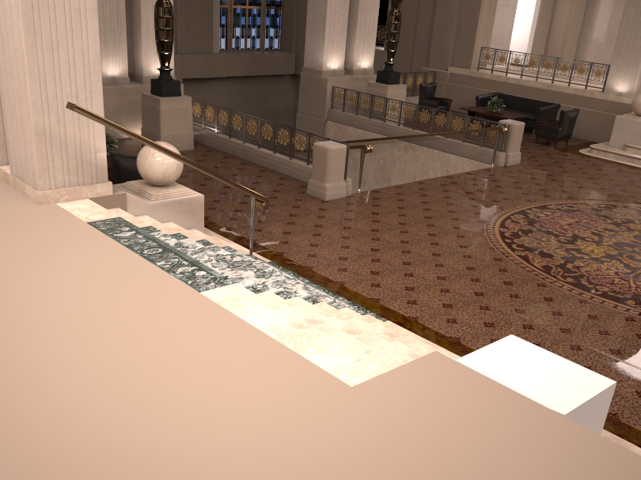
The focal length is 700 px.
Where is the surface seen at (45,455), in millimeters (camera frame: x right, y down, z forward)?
(-1287, 1003, 3156)

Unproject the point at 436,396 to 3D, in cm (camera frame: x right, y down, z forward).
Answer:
(66, 89, 390)

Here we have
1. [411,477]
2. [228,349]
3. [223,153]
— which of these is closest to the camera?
[411,477]

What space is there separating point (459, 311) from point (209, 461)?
460cm

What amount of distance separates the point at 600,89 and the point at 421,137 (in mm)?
5453

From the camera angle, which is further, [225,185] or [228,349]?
[225,185]

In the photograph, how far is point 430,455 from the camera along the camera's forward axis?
3.37 meters

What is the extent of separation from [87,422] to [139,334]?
38.2 inches

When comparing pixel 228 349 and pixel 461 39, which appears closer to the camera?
pixel 228 349

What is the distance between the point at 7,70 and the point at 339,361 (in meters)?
4.41

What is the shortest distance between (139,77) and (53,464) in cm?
1202

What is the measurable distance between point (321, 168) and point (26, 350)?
7.20 metres

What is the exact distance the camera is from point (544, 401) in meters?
4.23

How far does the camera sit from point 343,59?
1749 cm

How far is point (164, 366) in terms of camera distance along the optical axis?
3.99 metres

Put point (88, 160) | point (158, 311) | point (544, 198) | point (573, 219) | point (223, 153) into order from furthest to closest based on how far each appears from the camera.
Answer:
point (223, 153) → point (544, 198) → point (573, 219) → point (88, 160) → point (158, 311)

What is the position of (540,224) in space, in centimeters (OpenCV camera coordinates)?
(327, -21, 1052)

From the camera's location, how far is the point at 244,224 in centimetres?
949

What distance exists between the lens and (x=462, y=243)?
942cm

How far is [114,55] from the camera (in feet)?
44.4

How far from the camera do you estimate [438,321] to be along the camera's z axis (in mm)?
7088

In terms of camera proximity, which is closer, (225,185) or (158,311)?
(158,311)

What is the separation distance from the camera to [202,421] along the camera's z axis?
350 cm
